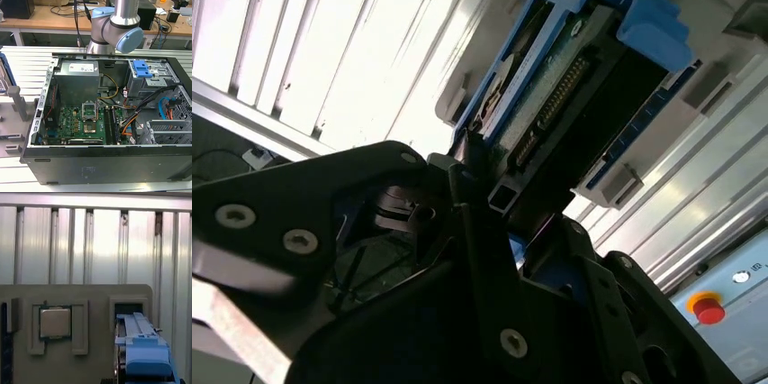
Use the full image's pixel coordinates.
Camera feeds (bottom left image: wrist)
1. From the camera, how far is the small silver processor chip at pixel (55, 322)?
The range from the camera to the small silver processor chip at pixel (55, 322) is 32.2 centimeters.
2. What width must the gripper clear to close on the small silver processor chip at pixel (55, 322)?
The small silver processor chip at pixel (55, 322) has a width of 3.3 centimeters.
